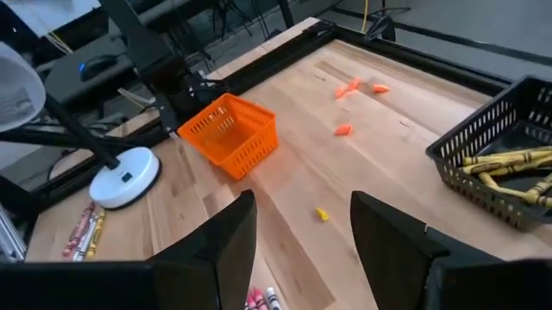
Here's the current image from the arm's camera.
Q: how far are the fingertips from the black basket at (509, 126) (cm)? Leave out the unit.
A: 33.7
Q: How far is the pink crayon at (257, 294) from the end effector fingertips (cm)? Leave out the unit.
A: 22.6
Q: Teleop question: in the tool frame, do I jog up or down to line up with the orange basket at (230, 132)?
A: down
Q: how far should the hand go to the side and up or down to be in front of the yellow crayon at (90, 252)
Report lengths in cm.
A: left by 30.0 / down by 23.1
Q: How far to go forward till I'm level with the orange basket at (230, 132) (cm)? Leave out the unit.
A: 39.8
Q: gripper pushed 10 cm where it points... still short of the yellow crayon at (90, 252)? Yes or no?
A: Yes
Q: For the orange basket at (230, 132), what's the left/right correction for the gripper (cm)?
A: left by 10.4
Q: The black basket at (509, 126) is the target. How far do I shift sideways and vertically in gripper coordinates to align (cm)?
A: right by 25.5 / down by 2.7
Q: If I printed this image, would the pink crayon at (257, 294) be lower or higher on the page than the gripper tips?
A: Lower
